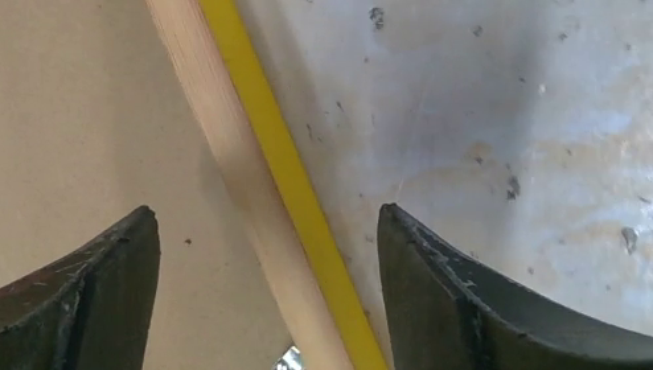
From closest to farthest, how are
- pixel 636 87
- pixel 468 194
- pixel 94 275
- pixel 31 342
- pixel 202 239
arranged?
1. pixel 31 342
2. pixel 94 275
3. pixel 636 87
4. pixel 468 194
5. pixel 202 239

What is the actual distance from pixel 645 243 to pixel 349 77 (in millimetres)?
85

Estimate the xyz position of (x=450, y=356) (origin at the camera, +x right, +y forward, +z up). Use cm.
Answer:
(1.9, 9.4, -2.7)

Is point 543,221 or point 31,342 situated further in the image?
point 543,221

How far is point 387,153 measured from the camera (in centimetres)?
16.0

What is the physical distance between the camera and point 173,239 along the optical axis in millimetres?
181

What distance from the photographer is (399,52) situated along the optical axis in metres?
0.150

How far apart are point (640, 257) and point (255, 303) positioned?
10.7 cm

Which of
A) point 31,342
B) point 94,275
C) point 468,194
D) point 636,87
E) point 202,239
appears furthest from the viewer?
point 202,239

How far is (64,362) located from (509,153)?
0.376 ft

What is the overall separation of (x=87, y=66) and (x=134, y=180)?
0.125 feet

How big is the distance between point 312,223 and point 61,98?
0.089m

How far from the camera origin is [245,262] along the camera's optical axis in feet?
0.579

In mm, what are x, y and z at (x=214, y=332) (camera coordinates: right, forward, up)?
(-37, 188, -48)

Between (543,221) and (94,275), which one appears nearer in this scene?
(94,275)

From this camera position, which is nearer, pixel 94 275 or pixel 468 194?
pixel 94 275

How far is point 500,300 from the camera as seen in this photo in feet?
0.296

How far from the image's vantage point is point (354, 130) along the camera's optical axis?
16.0cm

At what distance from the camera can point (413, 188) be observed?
161 mm

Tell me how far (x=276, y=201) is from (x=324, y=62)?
0.132ft

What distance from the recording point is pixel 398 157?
160 millimetres

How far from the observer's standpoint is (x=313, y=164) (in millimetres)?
167

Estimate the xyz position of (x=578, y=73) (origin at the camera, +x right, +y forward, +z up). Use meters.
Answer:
(0.060, 0.140, 0.027)
